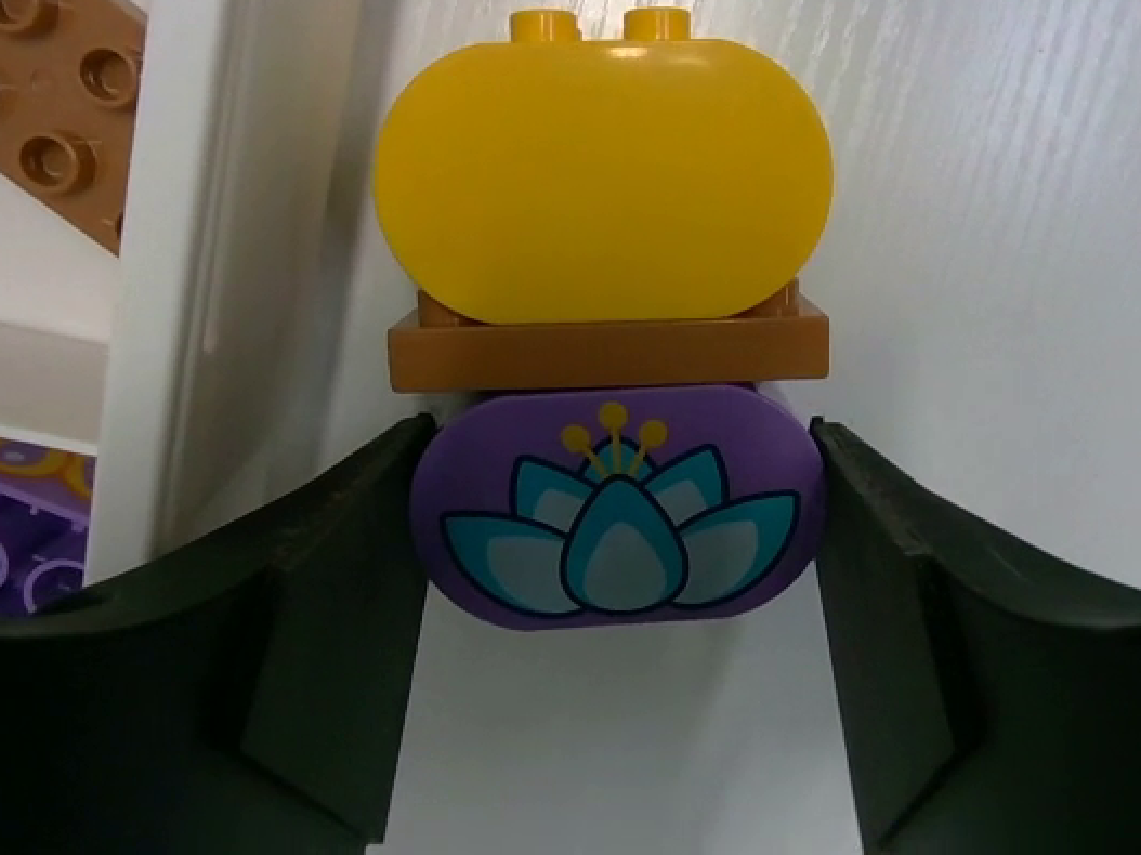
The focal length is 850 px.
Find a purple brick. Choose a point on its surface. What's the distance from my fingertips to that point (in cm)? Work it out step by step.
Where the fingertips would meet: at (625, 441), depth ≈ 14.9 cm
Purple brick: at (615, 533), depth ≈ 12.7 cm
Ahead = object depth - fingertip depth = 12.7 - 14.9 = -2.2 cm
Right of the fingertips ≈ -0.1 cm
Down from the fingertips ≈ 1.1 cm
Straight-line distance = sqrt(ahead^2 + right^2 + down^2) = sqrt((-2.2)^2 + (-0.1)^2 + 1.1^2) = 2.5 cm
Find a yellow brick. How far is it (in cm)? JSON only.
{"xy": [607, 165], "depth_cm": 11.5}
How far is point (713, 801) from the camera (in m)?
0.174
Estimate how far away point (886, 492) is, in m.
0.107
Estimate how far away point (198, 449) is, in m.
0.100
